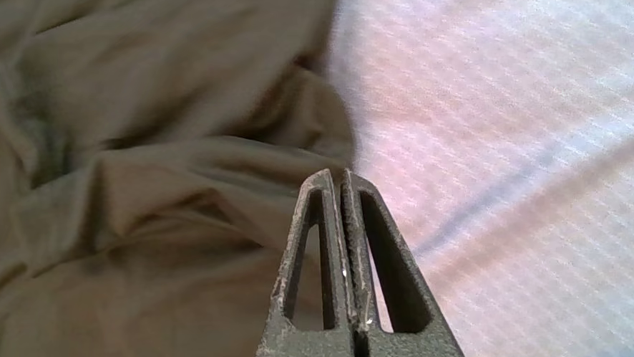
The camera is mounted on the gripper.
What distance separates pixel (612, 213) from the camera?
(A) 570 mm
(B) 930 mm
(C) 214 mm
(D) 350 mm
Answer: (C) 214 mm
What's the depth to pixel (477, 318)?
(A) 119 mm
(B) 32 mm
(C) 228 mm
(D) 62 mm
Answer: (C) 228 mm
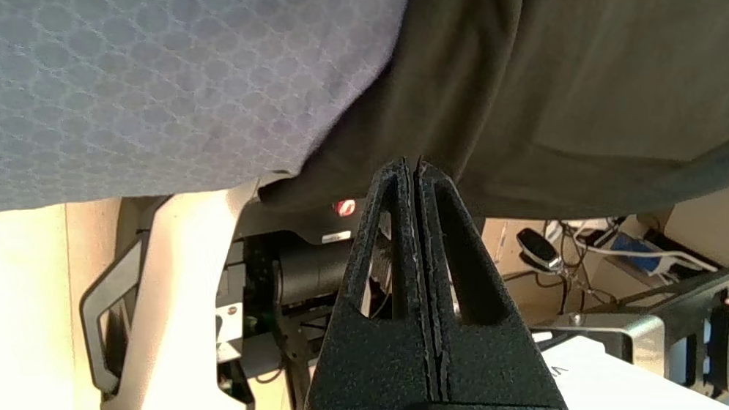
What distance separates pixel (338, 75) from the camera?
(A) 150 mm
(B) 74 mm
(C) 36 mm
Answer: (A) 150 mm
What's the depth to pixel (277, 13)?
(A) 553 mm
(B) 125 mm
(C) 263 mm
(D) 60 mm
Answer: (B) 125 mm
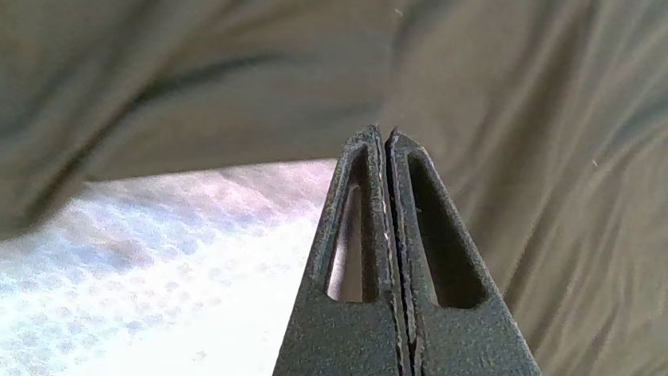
What distance separates pixel (460, 329) from the camera?
(A) 38 mm
(B) 79 mm
(C) 166 mm
(D) 346 mm
Answer: (B) 79 mm
What's the depth to pixel (44, 14)?
(A) 161 mm
(B) 316 mm
Answer: (A) 161 mm
